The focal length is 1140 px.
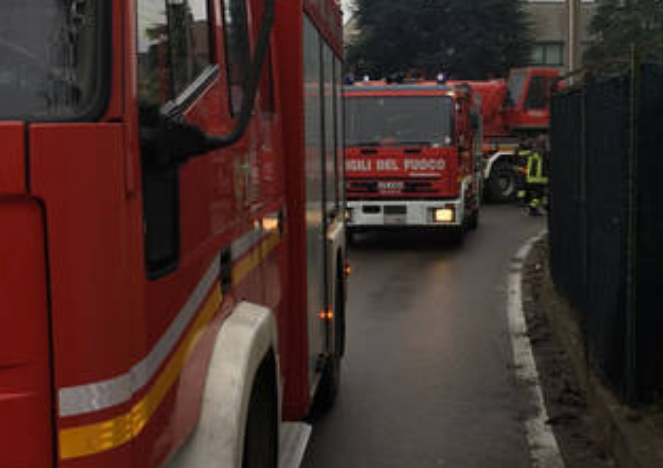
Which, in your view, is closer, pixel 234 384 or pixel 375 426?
pixel 234 384

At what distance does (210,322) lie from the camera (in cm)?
348

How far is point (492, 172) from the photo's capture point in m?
27.1

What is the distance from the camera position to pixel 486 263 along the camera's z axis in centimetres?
1566

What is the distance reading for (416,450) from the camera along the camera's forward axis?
21.6 feet

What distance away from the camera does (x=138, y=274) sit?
2676mm

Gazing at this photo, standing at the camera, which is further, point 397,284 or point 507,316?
point 397,284

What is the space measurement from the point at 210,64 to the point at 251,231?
878 mm

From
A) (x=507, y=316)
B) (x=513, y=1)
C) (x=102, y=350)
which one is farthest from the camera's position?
(x=513, y=1)

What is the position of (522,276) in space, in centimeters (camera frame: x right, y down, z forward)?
(239, 53, 1421)

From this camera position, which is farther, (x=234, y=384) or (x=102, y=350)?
(x=234, y=384)

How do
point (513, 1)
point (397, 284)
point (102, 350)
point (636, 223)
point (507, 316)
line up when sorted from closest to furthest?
point (102, 350)
point (636, 223)
point (507, 316)
point (397, 284)
point (513, 1)

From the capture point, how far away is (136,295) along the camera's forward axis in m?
2.66

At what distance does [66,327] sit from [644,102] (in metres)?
4.74

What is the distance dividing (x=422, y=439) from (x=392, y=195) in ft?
34.4

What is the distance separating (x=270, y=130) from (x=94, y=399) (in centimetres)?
255

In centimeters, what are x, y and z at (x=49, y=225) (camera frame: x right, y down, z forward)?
(-61, -2, 249)

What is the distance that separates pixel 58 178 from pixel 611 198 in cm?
521

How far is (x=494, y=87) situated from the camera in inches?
1094

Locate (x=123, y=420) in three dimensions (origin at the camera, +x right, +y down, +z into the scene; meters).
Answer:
(-0.47, 0.42, 2.63)

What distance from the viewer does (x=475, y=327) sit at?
10617 mm

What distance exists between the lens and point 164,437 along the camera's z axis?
2907 millimetres

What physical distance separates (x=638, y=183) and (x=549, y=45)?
59.5 m
